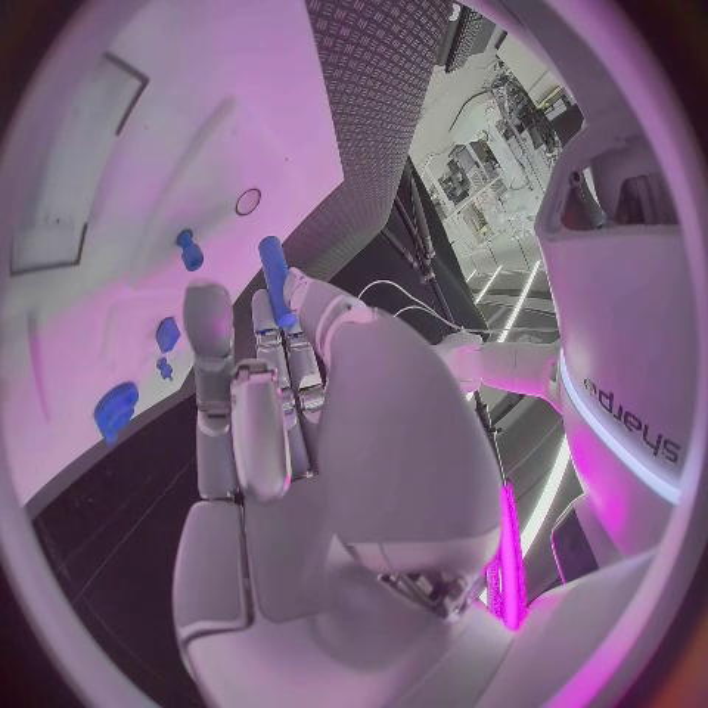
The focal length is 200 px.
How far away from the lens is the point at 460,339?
437 millimetres

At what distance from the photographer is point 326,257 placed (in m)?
0.409

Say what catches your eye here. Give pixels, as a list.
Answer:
- board (133, 177)

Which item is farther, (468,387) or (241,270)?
(468,387)

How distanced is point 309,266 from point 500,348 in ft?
1.457

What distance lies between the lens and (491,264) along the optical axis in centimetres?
378.8

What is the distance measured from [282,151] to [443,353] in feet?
1.467

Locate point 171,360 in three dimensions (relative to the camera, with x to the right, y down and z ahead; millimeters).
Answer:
(-227, 8, 200)

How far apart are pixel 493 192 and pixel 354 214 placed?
329.8cm

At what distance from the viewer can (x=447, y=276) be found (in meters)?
1.241

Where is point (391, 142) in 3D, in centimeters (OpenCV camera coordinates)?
(5.4, -20.4, 18.4)

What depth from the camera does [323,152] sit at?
0.457ft

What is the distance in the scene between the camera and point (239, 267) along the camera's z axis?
0.186 m

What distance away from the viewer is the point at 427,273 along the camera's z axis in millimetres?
611

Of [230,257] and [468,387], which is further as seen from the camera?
[468,387]

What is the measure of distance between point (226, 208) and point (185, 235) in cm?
3.2

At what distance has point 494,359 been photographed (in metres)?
0.379

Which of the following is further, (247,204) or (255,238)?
(255,238)
